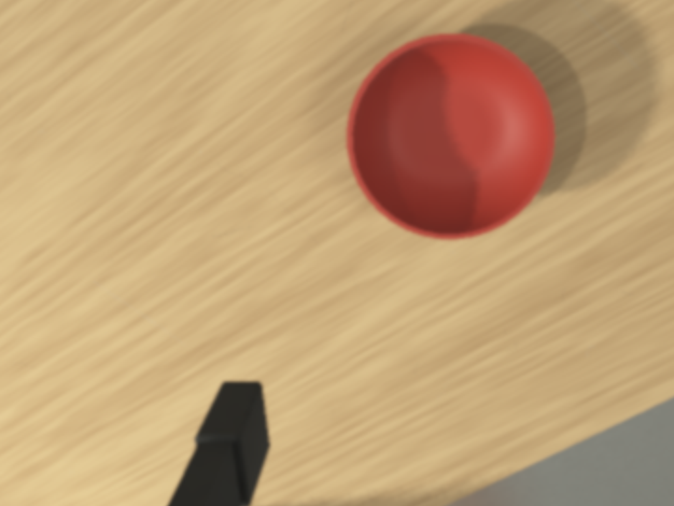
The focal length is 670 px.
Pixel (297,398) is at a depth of 44 cm.
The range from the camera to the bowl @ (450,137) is 36 cm.
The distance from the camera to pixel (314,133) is 37 cm.
